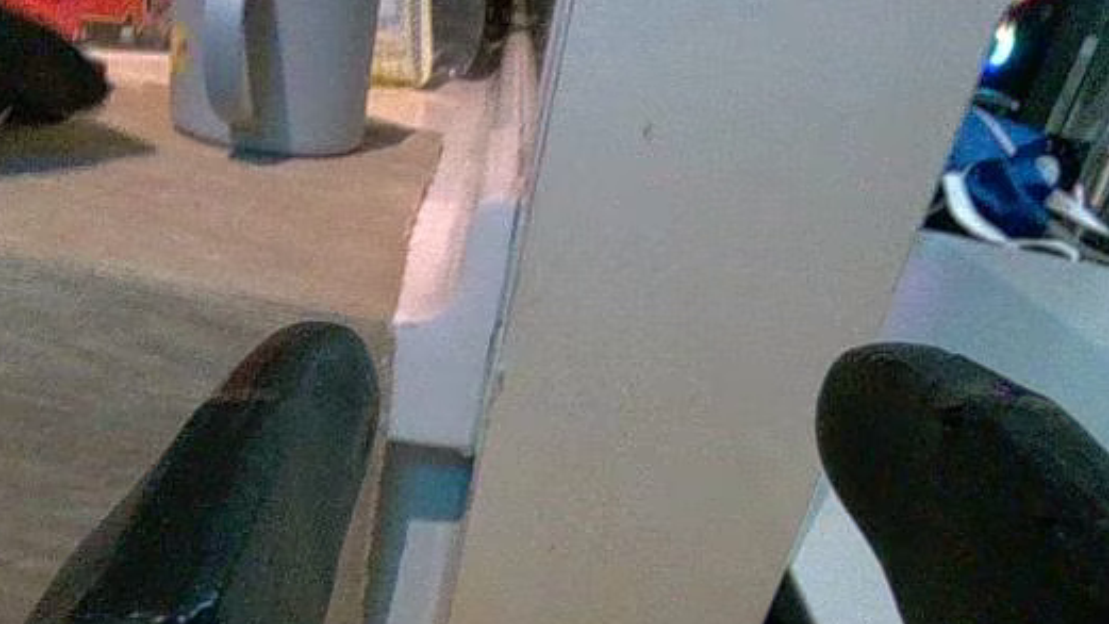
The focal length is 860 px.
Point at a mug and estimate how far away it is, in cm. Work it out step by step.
Pixel: (275, 9)
Opposite edges: (173, 26), (372, 50)
Span in pixels = √((372 - 173)² + (50 - 26)²) = 200 px
True span ≈ 7.2 cm
Depth = focal length · true span / span in pixels = 860 · 7.2 / 200 = 31.0 cm
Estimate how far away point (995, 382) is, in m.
0.081
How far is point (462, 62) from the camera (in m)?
0.616
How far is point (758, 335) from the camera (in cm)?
21.0
